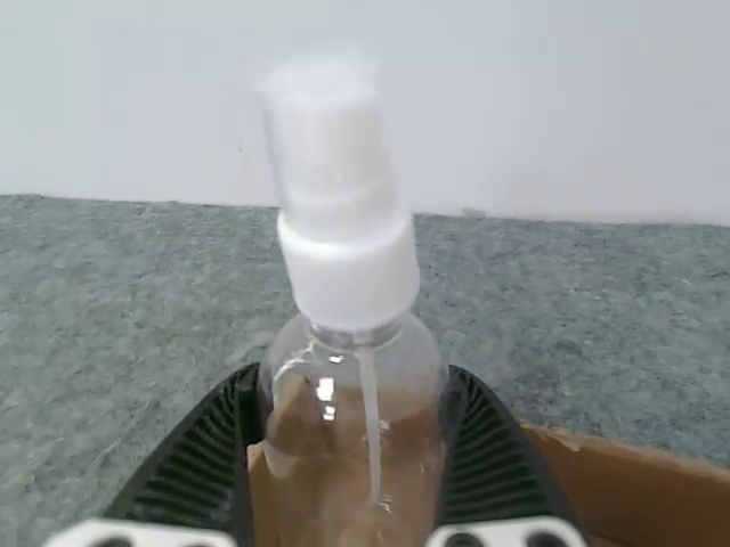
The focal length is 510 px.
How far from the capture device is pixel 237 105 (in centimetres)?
31.5

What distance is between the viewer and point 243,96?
310mm

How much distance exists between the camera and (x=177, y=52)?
295mm

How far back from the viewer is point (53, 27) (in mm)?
296

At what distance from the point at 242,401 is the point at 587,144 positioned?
26.3 cm

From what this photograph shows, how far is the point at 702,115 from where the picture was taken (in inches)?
10.98

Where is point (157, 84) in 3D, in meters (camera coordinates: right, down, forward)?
(-0.131, -0.115, 0.312)

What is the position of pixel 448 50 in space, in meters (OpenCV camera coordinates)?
(0.039, -0.118, 0.271)

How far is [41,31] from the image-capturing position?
29.8 cm

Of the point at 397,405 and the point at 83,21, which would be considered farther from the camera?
the point at 83,21

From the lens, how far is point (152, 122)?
0.334 m

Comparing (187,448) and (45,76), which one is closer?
(187,448)

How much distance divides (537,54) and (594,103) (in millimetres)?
43

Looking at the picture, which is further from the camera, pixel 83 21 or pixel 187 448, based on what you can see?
pixel 83 21

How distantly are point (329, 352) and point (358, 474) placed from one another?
3.0cm

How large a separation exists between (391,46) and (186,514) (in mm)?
253

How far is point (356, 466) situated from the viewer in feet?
0.378

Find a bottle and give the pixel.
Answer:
(345,275)
